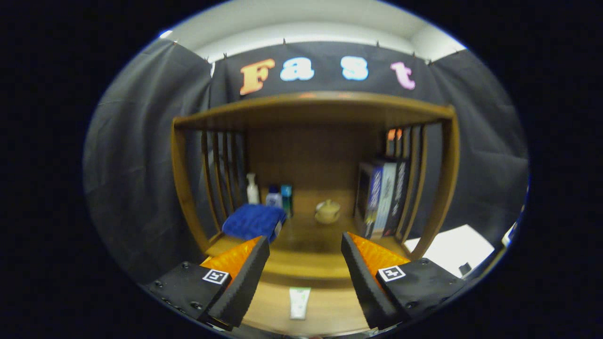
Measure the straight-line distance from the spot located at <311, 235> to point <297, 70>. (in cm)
112.4 cm
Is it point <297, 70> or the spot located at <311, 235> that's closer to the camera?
The spot located at <311, 235>
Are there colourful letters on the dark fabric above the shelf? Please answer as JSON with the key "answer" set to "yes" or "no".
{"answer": "yes"}
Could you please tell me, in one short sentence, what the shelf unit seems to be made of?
The shelf unit seems to be made of wood.
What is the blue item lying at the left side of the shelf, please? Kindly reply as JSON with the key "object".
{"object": "folded towel or cloth"}
